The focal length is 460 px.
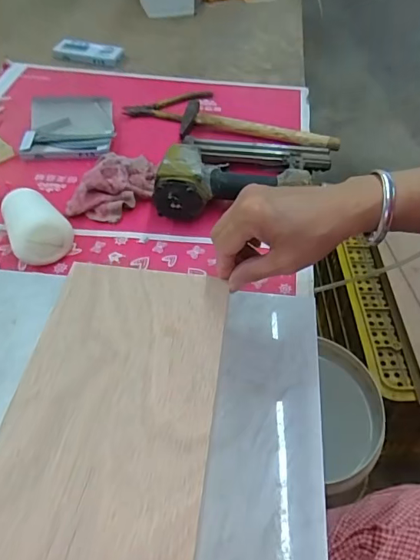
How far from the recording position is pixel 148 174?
2.047ft

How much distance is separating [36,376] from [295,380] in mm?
221

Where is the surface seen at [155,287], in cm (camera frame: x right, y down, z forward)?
(-4.6, 0.6, 40.3)

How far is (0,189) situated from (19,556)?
0.472 m

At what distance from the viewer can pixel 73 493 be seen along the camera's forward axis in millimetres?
301

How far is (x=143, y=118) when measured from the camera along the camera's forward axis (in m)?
0.753

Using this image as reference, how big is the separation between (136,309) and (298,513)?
204mm

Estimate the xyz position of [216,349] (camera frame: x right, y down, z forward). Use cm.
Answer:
(0.6, 5.4, 36.9)

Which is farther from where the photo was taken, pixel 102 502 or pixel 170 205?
pixel 170 205

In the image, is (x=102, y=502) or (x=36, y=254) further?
(x=36, y=254)

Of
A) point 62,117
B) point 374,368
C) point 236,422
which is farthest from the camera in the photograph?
point 374,368

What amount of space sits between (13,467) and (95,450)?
51 mm

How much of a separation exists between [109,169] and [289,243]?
343mm

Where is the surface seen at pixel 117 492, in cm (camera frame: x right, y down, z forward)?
(-5.7, 13.2, 30.1)

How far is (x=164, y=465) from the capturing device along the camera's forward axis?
311 mm

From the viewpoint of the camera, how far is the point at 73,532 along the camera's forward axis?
0.944 ft

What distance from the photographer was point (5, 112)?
75.3 centimetres

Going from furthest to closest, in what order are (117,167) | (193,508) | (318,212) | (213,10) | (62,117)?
(213,10), (62,117), (117,167), (318,212), (193,508)

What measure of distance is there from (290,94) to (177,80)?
0.213 metres

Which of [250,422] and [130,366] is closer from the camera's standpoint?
[130,366]

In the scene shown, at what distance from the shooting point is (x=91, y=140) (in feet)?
2.280

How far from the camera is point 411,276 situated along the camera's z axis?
933 mm

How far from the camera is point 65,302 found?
0.392 metres
